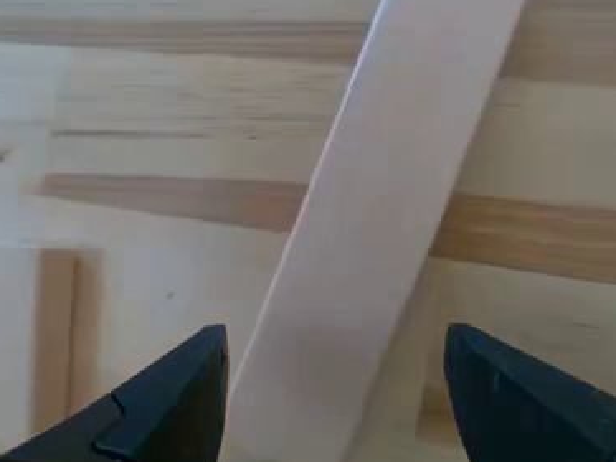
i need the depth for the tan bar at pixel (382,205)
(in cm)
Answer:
11.9 centimeters
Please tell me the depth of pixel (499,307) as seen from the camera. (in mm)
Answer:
126 millimeters
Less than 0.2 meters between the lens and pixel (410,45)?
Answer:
yes
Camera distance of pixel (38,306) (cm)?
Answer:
13.4 centimeters
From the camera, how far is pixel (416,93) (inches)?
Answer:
4.7 inches
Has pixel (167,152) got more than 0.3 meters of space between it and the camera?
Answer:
no
